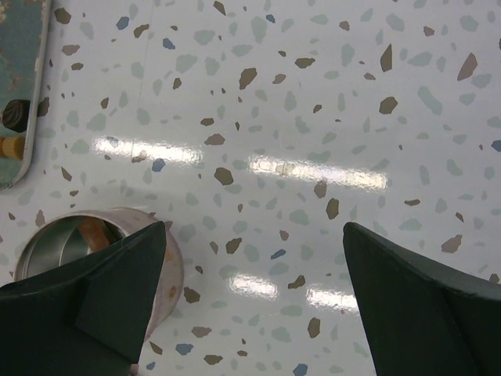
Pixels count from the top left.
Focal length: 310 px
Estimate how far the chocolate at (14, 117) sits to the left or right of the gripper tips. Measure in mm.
left: 253 mm
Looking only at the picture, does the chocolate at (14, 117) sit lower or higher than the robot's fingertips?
higher
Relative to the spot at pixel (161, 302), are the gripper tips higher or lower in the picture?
higher
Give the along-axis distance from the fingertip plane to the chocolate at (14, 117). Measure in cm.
18.2 cm
